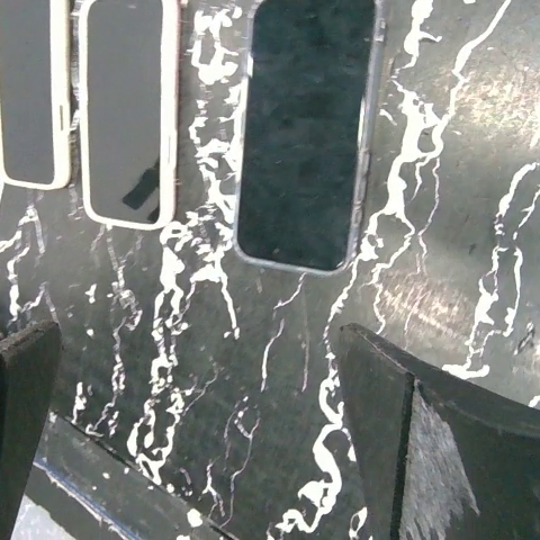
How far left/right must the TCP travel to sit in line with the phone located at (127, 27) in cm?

5.0 cm to the left

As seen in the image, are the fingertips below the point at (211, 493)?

No

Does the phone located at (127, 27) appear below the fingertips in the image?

No

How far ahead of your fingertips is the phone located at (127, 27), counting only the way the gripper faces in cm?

About 24.3 cm

